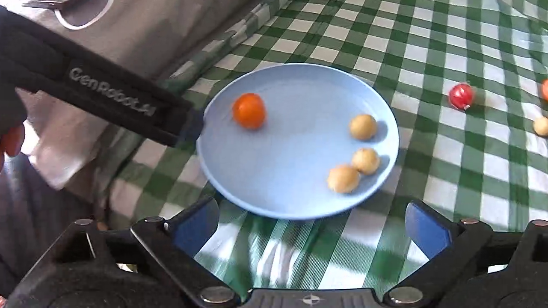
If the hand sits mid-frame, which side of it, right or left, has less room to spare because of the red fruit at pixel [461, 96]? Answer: right
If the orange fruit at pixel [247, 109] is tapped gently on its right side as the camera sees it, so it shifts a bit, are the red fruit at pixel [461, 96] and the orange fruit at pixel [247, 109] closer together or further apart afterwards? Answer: further apart
